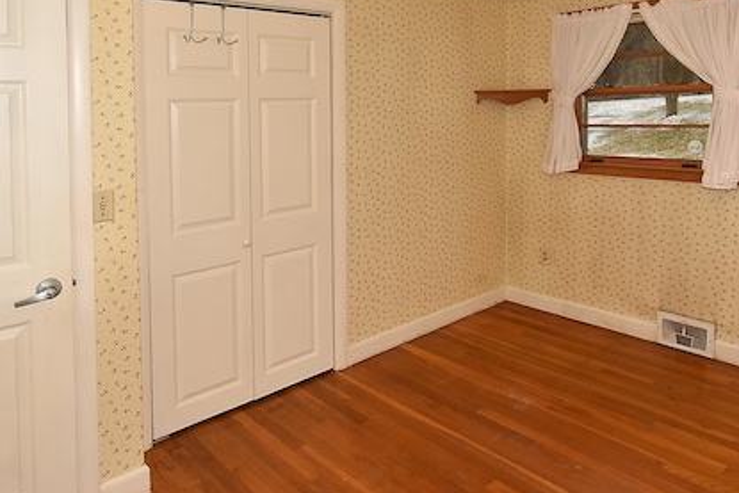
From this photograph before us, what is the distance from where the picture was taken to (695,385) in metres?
3.61

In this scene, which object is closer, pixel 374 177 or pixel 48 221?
pixel 48 221

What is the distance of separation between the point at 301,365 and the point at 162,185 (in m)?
1.36

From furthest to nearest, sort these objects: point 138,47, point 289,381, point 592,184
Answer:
point 592,184 > point 289,381 > point 138,47

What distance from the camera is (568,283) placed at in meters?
4.82

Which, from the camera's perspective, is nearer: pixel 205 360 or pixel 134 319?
pixel 134 319

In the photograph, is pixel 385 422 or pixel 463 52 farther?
pixel 463 52

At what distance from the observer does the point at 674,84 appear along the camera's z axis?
13.3ft

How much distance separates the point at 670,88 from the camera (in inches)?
160

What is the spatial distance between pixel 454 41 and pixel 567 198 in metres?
1.45

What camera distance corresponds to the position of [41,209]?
2457mm

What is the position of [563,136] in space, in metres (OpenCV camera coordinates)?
(1.45, -0.82, 4.59)

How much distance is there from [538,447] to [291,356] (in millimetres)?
1547

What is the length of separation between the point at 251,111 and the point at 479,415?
2.05m

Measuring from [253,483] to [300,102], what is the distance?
6.69 ft

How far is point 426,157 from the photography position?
442 centimetres

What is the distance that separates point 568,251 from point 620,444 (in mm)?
2027

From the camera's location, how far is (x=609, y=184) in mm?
4452

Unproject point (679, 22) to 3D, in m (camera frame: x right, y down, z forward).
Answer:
(1.97, -1.42, 3.84)

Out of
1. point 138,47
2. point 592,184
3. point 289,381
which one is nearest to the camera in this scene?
point 138,47

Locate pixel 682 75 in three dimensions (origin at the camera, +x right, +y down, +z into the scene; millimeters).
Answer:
(2085, -1137, 4019)

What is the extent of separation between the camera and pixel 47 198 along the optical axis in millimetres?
2463

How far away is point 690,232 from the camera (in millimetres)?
4019
